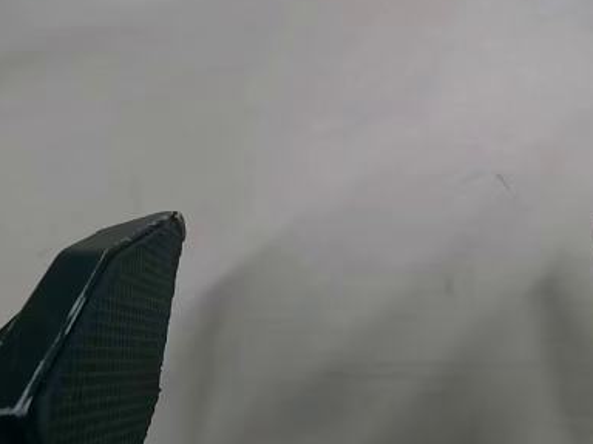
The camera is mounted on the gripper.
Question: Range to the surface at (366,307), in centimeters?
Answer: Approximately 14cm.

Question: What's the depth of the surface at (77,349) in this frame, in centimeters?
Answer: I'd say 7cm.

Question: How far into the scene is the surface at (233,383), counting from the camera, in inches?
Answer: It's roughly 5in from the lens.

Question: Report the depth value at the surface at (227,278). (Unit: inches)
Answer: Estimated at 6in.

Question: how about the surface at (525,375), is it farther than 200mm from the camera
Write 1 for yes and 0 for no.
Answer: 0

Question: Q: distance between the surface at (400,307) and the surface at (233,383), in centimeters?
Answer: It's about 4cm.

